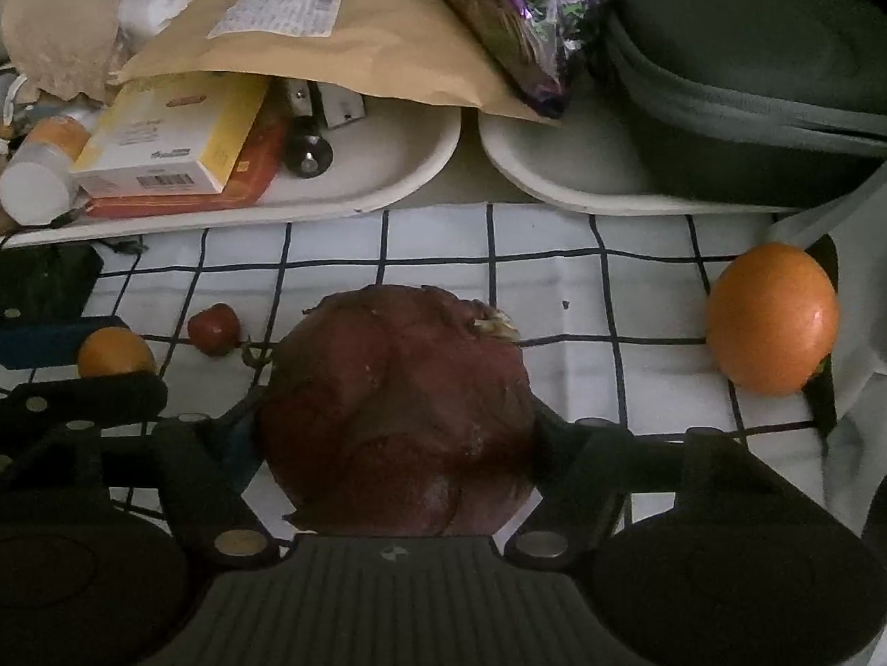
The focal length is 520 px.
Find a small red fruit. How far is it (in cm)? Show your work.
Pixel: (211, 329)
Endpoints: (205, 310), (225, 354)
Apparent size = √((225 - 205)² + (354 - 310)²) = 48 px
Real size ≈ 2.0 cm
Distance = focal length · real size / apparent size = 520 · 2.0 / 48 = 21.7 cm
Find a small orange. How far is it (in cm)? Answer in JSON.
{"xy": [774, 314], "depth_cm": 12.7}
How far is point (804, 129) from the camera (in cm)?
13.7
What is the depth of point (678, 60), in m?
0.155
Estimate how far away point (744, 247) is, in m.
0.184
